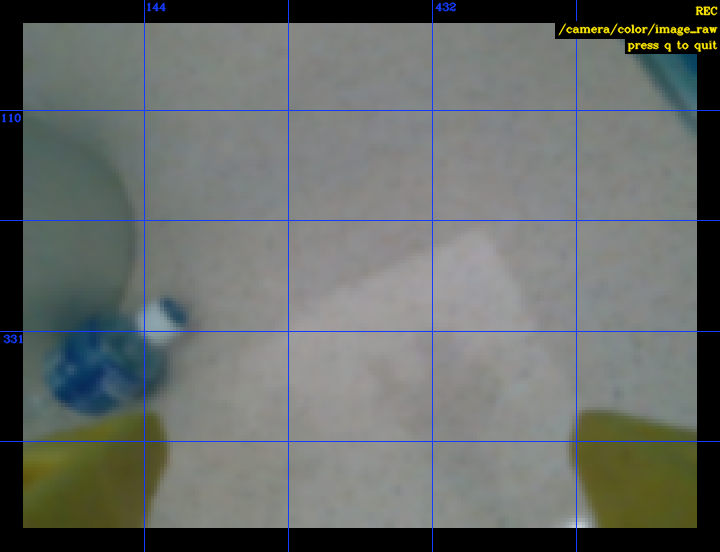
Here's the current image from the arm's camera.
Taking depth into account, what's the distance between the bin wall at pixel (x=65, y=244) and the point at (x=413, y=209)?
24.9 cm
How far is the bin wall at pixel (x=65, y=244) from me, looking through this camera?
28.4 cm
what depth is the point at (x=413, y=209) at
31.6 cm
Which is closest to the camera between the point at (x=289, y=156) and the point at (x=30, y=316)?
the point at (x=30, y=316)
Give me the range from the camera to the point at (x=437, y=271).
30.5 cm
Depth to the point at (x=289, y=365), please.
31.2 cm
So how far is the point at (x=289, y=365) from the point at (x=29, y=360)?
18.8 cm
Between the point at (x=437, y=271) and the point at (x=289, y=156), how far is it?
15.6 cm
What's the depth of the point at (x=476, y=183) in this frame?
31.1 cm
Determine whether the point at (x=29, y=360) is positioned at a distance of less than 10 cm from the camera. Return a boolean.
false
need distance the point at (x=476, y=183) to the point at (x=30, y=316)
32.5 cm
